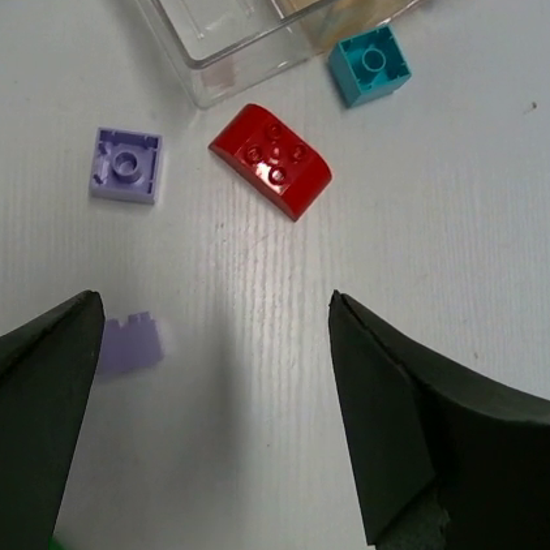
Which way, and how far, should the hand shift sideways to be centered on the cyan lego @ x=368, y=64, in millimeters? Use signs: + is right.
79

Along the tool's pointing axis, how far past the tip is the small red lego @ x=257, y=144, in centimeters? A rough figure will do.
13

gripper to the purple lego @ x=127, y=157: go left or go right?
left

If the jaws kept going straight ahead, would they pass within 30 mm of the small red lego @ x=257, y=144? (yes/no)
no

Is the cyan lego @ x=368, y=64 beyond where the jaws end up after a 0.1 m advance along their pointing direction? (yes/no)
yes

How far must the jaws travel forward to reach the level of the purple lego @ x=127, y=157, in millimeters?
117

